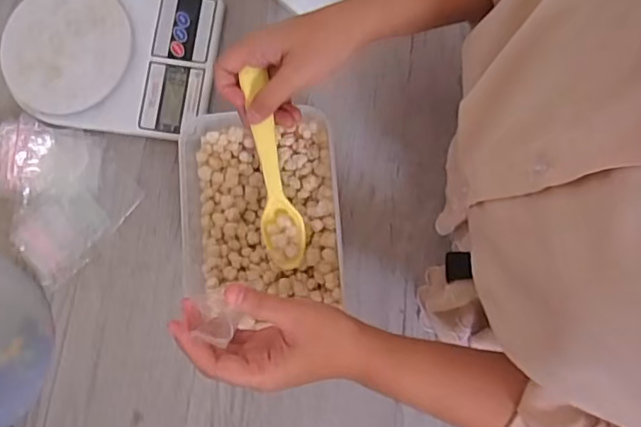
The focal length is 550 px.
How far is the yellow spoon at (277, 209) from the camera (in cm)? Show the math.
Opposite edges: (250, 66), (291, 270)
Real size across the view ≈ 15.5 cm
Size in the image = √((291 − 250)² + (270 − 66)²) = 208 px
Depth = focal length × real size ÷ size in the image = 550 × 15.5 ÷ 208 = 41.0 cm
